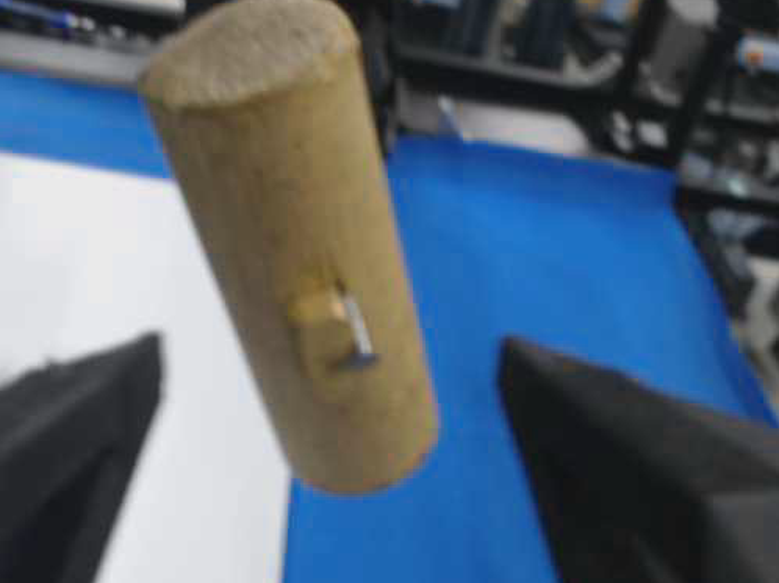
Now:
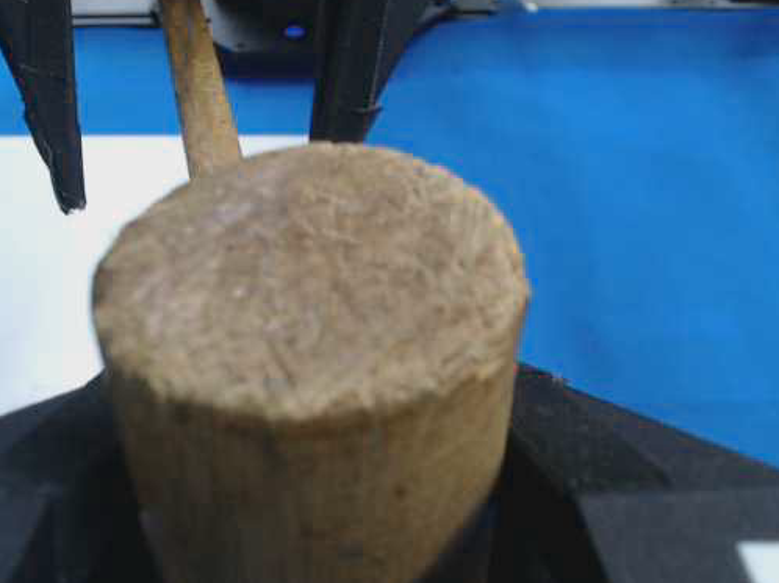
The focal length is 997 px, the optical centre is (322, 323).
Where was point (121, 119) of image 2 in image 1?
[114, 161]
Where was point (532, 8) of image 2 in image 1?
[467, 137]
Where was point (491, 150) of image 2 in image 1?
[421, 238]
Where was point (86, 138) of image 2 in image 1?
[84, 169]
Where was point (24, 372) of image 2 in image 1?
[14, 337]
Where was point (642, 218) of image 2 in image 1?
[535, 308]
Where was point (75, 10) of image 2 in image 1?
[83, 69]
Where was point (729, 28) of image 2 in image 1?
[623, 182]
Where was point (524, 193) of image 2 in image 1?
[444, 274]
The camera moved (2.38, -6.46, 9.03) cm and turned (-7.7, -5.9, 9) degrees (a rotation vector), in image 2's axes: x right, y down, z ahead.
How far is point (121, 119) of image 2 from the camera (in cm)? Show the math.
Match in image 1: (114, 161)
Lens distortion: small
Corrected for the turn = (114, 161) rotated by (7.7, 5.9, -9) degrees = (181, 52)
Parallax in y = 52 - 119 = -67 px
Pixels from centre = 52 - 323 = -271 px
Depth = (focal length × move down - pixels from centre × move ahead) / parallax = (997 × (-6.46) - (-271) × 9.03) / (-67) = (-6440.62 - (-2447.13)) / (-67) = -3993.49 / (-67) = 59.6 cm
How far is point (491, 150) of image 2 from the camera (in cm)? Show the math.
Match in image 1: (421, 238)
Lens distortion: small
Corrected for the turn = (421, 238) rotated by (7.7, 5.9, -9) degrees = (503, 75)
Parallax in y = 75 - 150 = -75 px
Pixels from centre = 75 - 323 = -248 px
Depth = (focal length × move down - pixels from centre × move ahead) / parallax = (997 × (-6.46) - (-248) × 9.03) / (-75) = (-6440.62 - (-2239.44)) / (-75) = -4201.18 / (-75) = 56.0 cm
